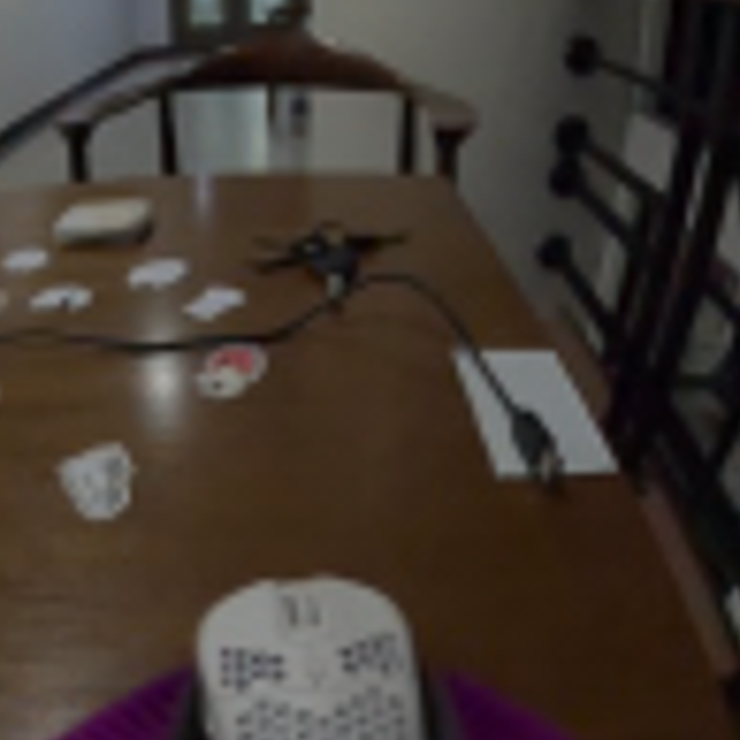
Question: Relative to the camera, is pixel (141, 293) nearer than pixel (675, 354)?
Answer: Yes.

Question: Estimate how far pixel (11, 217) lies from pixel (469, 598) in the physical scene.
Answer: 51.4 centimeters.

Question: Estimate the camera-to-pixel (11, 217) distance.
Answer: 52.7 centimeters.

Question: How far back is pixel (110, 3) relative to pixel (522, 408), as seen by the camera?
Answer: 485.0 centimeters.

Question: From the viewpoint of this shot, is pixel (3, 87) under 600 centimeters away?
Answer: Yes.

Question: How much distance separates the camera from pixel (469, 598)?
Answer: 23.0 centimeters.

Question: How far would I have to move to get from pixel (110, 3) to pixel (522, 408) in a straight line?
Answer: 642.2 centimeters.

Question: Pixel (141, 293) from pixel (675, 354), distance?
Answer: 89.7 centimeters.

